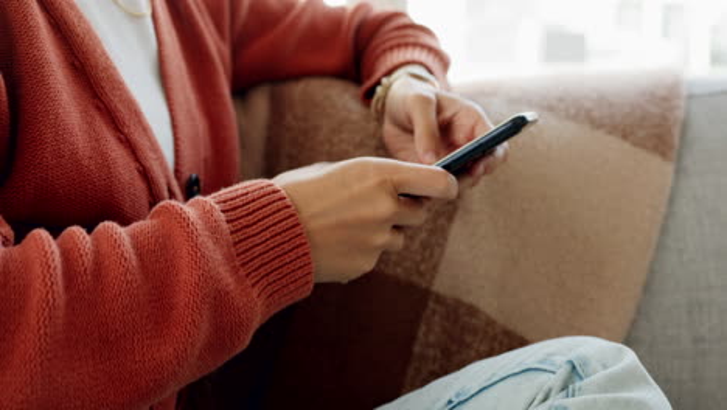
> Depth check: which is nearer the camera, the beige bracelet or the smartphone?
the smartphone
